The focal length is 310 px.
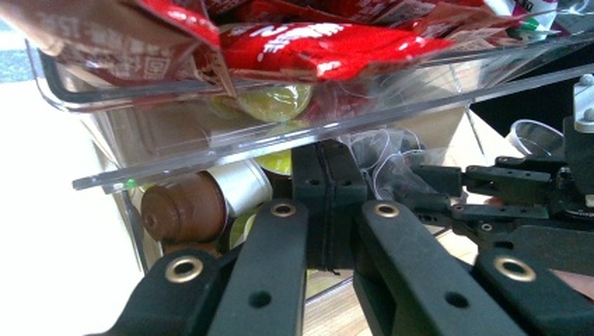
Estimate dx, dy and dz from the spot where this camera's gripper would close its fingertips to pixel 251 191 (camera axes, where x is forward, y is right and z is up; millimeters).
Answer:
(84, -33, -19)

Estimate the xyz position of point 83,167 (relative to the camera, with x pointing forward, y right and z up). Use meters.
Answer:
(0.273, -0.193, 0.001)

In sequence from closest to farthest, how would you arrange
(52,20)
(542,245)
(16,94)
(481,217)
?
1. (52,20)
2. (542,245)
3. (481,217)
4. (16,94)

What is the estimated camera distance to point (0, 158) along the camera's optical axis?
0.26 meters

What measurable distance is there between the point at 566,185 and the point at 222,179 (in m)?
0.21

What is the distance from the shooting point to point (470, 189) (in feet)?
0.77

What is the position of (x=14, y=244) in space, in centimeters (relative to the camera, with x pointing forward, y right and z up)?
(22.3, -20.8, -5.6)

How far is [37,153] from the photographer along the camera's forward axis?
10.73 inches

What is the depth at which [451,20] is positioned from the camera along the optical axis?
0.06m

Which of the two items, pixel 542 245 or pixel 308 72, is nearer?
pixel 308 72

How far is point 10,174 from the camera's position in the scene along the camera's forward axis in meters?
0.26

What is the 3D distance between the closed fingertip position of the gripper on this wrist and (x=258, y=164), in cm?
9.0

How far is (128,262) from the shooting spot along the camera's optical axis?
0.23 m

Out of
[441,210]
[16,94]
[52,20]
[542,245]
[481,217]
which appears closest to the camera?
[52,20]

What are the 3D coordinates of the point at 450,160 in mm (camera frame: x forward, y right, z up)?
(265, 134, 7)

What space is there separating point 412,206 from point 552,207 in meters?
0.08

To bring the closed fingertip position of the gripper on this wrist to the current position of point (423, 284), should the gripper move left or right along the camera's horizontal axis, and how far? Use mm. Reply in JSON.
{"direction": "right", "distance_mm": 17}

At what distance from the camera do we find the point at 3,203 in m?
0.24

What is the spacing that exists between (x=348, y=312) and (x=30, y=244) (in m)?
0.25

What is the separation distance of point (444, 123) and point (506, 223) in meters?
0.12

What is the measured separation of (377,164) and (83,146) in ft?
0.89

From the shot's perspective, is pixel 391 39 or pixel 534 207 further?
pixel 534 207

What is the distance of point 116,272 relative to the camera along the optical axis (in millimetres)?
224

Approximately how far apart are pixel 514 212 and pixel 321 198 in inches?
5.97

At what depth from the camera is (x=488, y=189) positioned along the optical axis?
225 millimetres

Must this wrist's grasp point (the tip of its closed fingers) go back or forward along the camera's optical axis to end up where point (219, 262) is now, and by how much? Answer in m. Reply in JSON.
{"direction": "back", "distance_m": 0.047}
